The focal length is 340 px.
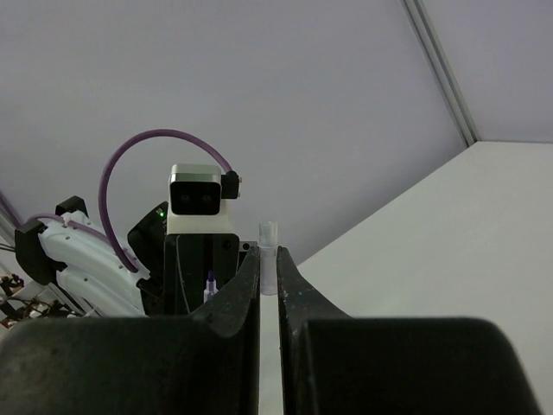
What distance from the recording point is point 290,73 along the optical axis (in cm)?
76.8

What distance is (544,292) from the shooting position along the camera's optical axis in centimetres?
39.1

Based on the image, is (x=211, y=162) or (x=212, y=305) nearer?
(x=212, y=305)

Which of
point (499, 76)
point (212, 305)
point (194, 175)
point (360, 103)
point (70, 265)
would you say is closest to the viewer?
point (212, 305)

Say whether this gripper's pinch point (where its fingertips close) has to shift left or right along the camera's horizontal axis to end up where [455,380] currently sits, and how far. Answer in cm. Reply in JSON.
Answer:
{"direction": "right", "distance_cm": 1.8}

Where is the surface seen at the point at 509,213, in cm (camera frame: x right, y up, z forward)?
(37.9, -0.8, 54.1)

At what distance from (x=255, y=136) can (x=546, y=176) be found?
1.842 ft

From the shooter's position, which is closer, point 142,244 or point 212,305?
point 212,305

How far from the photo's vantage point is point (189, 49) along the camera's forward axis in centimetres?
71.9

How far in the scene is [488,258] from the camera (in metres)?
0.48

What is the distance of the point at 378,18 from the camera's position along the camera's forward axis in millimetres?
775

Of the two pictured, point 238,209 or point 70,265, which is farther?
point 238,209

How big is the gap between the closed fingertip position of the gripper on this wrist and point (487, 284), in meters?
0.42

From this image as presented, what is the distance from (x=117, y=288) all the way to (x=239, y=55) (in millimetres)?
548

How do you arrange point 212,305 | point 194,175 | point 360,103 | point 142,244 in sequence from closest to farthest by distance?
point 212,305
point 194,175
point 142,244
point 360,103

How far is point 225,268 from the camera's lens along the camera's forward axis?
0.27 meters

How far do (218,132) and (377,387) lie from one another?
0.77 meters

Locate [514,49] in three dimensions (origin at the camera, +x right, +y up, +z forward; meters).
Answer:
(0.447, 0.296, 0.623)

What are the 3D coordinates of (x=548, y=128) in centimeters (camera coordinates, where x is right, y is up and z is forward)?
(53.4, 15.6, 65.3)

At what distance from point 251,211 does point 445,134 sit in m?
0.54

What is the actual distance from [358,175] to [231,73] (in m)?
0.39

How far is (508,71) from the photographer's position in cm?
66.0

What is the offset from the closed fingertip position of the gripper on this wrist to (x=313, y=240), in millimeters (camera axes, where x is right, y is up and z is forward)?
(100, -62, 715)

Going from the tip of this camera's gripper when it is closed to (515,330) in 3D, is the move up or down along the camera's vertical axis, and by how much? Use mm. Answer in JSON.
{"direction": "down", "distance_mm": 116}

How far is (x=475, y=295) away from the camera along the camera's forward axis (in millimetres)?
443

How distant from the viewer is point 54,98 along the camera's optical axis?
27.29 inches

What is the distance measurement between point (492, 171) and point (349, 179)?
306mm
